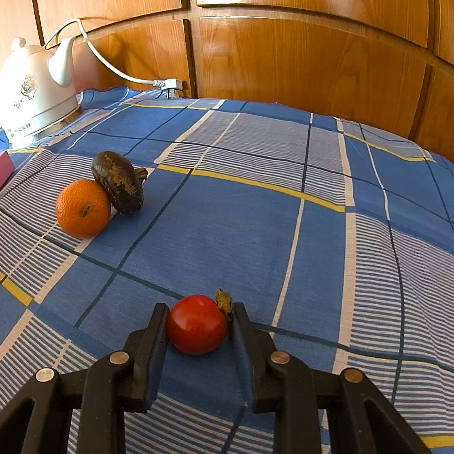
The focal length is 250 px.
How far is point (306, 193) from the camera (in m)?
0.180
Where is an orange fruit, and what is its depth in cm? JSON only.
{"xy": [81, 204], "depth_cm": 14.2}
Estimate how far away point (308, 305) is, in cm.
12.0
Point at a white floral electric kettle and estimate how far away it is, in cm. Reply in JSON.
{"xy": [34, 90], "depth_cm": 26.1}
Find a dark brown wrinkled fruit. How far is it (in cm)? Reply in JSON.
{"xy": [113, 170], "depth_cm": 14.6}
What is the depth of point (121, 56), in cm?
35.7
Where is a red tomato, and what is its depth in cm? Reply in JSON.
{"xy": [196, 326], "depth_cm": 10.0}
